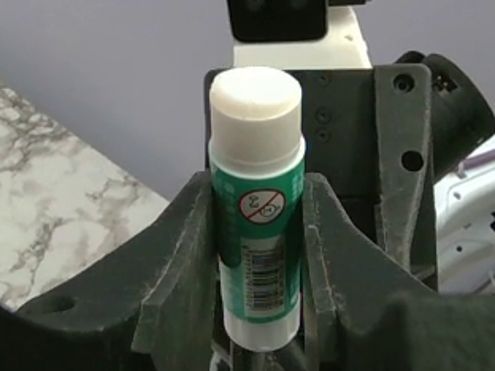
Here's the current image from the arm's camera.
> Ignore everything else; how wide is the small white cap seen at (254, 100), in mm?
17 mm.
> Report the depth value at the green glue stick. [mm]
118 mm.
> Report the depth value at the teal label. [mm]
129 mm.
